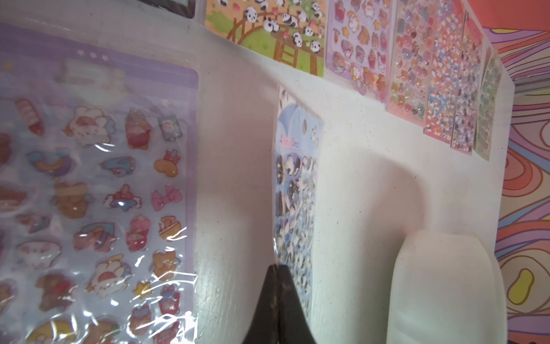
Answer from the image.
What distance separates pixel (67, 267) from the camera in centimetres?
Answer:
9.7
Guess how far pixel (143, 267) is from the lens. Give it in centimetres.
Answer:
11.3
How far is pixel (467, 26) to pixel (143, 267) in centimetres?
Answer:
54.1
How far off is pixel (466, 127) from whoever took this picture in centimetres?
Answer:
35.4
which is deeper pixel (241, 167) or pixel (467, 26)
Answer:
pixel (467, 26)
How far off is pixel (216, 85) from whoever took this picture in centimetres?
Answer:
12.7
